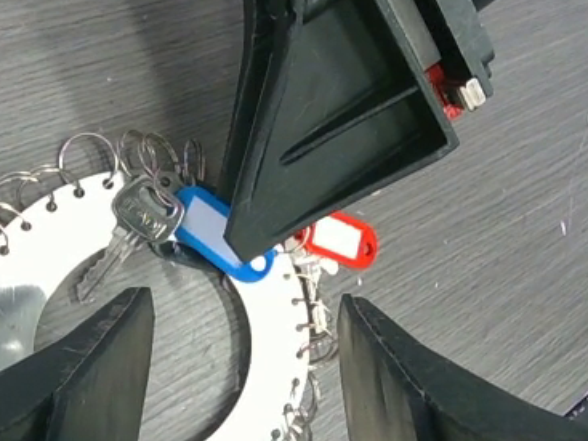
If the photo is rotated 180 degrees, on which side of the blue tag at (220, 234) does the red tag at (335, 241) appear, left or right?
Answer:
Left
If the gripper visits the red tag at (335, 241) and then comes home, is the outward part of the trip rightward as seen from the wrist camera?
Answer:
Yes
